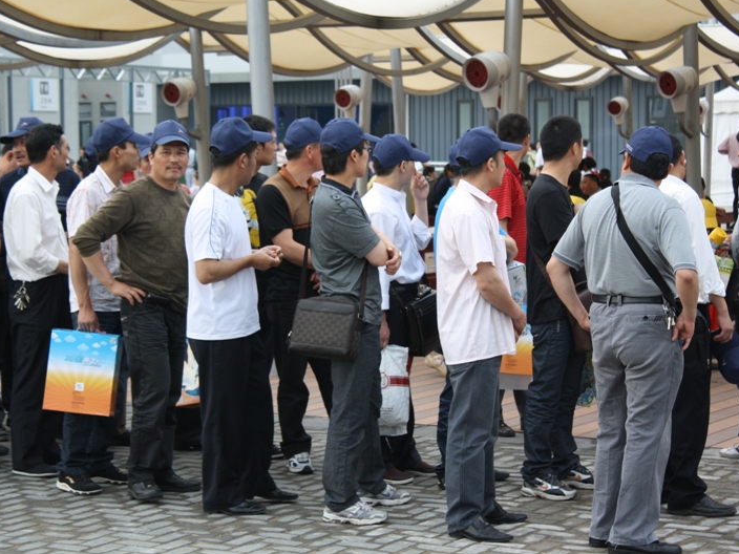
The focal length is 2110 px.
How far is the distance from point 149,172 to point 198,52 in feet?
49.5

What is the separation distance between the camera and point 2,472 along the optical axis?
12.9m

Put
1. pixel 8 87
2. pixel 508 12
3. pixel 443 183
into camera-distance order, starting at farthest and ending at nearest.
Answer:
1. pixel 8 87
2. pixel 443 183
3. pixel 508 12

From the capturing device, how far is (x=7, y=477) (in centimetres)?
1263

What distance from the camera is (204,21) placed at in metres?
21.4

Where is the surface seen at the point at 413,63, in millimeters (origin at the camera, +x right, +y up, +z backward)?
(944, 4627, -45728)

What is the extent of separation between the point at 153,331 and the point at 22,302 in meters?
1.48

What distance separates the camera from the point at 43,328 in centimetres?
1258

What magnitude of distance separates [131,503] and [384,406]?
1.50 metres

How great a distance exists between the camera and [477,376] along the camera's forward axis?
9996mm

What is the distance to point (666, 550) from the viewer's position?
9.26m

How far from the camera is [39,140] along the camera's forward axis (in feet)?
41.6

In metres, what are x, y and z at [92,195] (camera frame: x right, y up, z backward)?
(-1.60, 0.47, -12.17)

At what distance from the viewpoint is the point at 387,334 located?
11.8 metres

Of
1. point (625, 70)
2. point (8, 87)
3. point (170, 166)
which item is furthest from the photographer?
point (8, 87)

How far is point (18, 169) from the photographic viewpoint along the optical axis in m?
15.0

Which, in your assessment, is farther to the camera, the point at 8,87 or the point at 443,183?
the point at 8,87

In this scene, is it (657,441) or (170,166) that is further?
(170,166)

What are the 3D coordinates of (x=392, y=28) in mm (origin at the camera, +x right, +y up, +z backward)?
(230, 2525, -21471)

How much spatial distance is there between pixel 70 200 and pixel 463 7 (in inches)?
372

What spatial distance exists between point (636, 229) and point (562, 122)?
7.93ft

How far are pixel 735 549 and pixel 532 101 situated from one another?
54113 mm

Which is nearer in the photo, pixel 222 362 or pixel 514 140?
pixel 222 362
